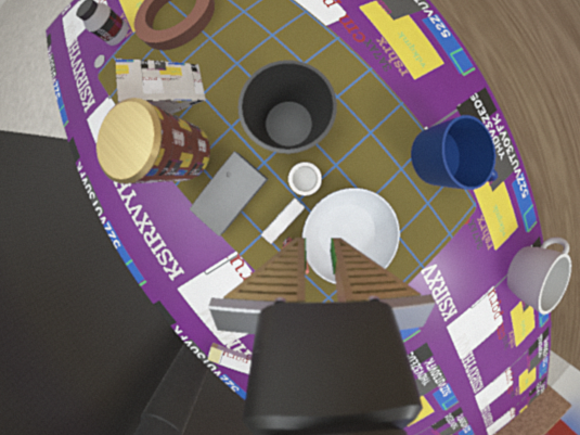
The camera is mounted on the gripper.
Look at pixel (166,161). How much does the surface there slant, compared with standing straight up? 0°
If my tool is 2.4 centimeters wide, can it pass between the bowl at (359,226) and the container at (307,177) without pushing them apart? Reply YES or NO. NO
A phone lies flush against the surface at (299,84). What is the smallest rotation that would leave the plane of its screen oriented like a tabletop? 81°
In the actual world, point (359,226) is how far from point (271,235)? 10.0 centimeters
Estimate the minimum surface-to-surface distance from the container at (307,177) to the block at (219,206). 2.3 centimeters
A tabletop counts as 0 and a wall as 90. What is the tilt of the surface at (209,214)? 0°
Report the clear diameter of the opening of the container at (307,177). 2.6 centimeters
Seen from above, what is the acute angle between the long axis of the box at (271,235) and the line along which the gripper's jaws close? 48°
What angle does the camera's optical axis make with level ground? 81°
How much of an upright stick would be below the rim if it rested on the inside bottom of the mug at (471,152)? 6.5 centimeters
